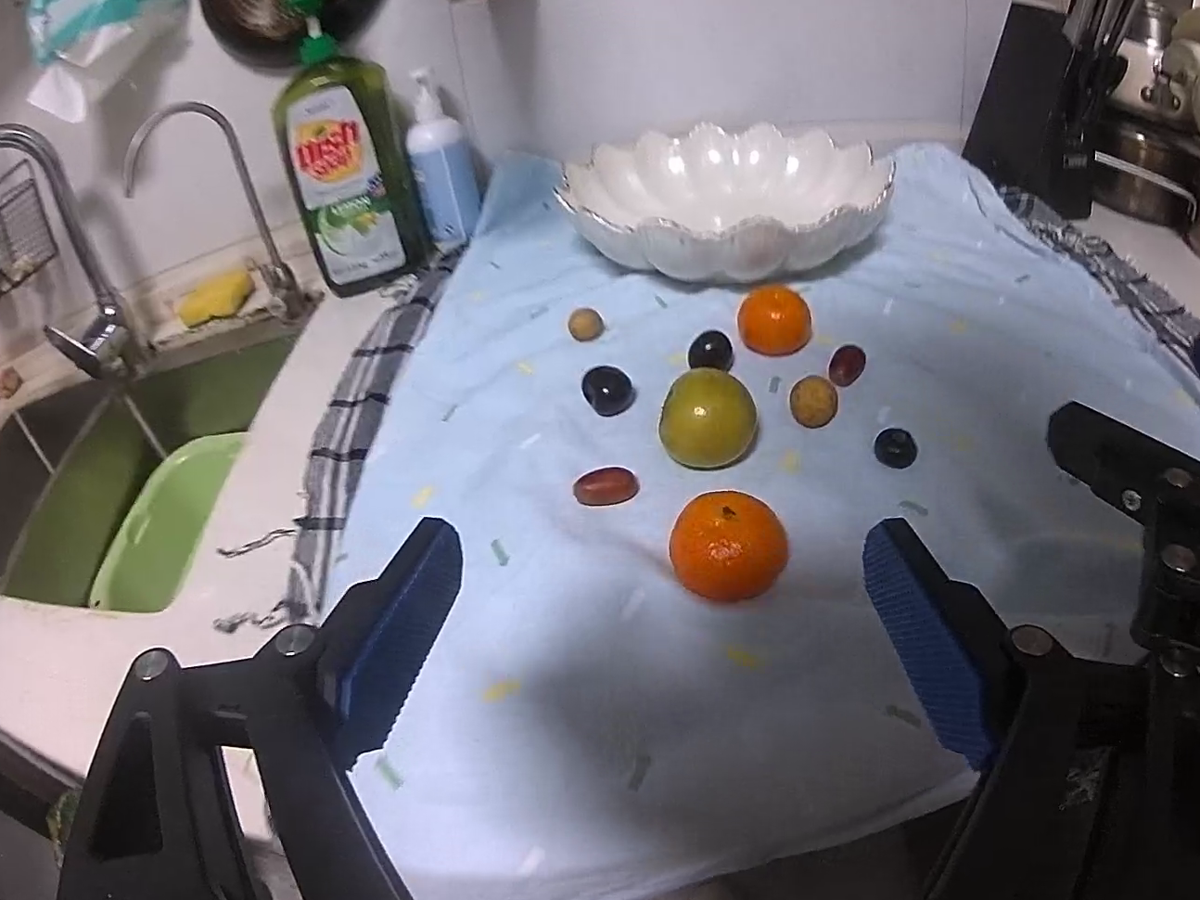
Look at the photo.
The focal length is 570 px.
Question: If the dish soap bottle at x=336, y=125 were turned to face away from the large green fruit at x=707, y=423, which way would it face in the image, right or left?
Answer: left

Question: Would the dish soap bottle at x=336, y=125 have to shift left in the image to move horizontally toward the large green fruit at x=707, y=423?
Answer: no

Question: With scissors working down from the picture's top, which of the dish soap bottle at x=336, y=125 or the large green fruit at x=707, y=423 do they reach first?
Answer: the dish soap bottle

Question: If they were matching objects, which would take up more pixels in this wrist-camera shot, the large green fruit at x=707, y=423 or the dish soap bottle at x=336, y=125?
Answer: the large green fruit

